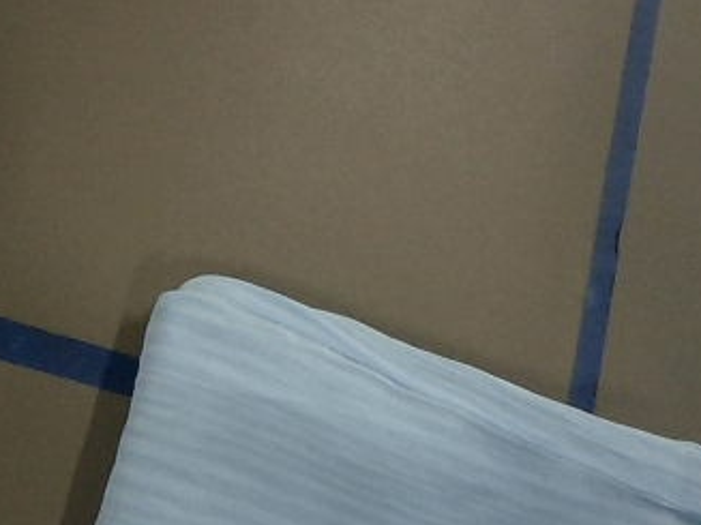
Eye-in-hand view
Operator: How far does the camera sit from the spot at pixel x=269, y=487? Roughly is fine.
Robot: About 0.26 m
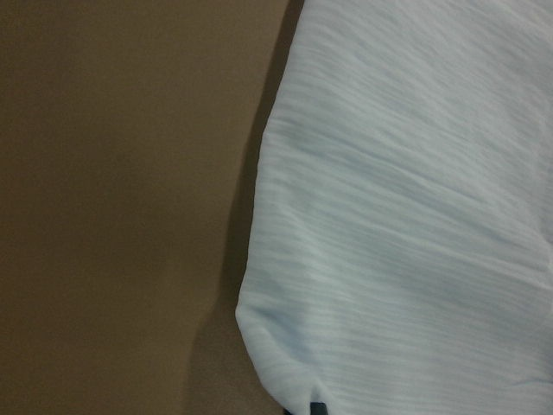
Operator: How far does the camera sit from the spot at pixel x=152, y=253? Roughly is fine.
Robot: About 0.17 m
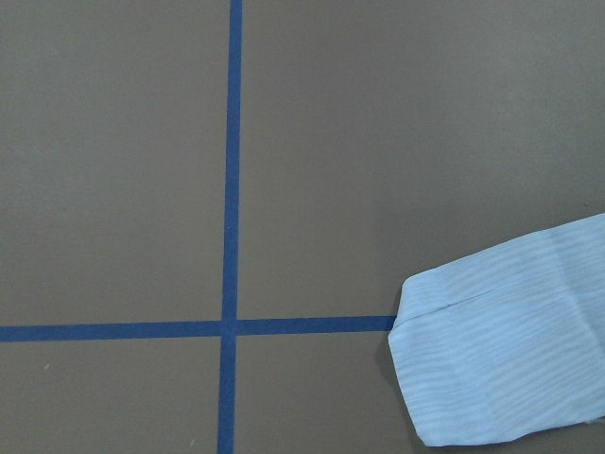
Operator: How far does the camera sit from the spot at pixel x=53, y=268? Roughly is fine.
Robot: About 0.29 m
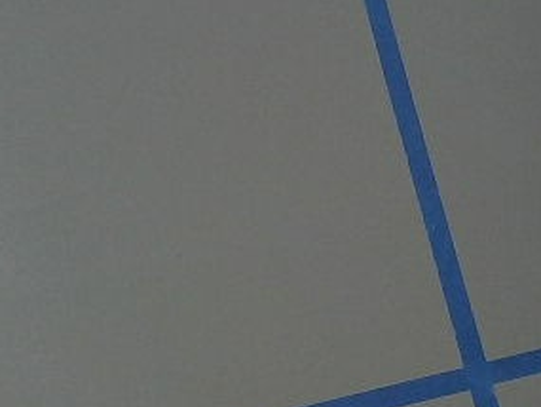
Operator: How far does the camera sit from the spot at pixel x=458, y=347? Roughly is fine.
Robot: About 0.37 m
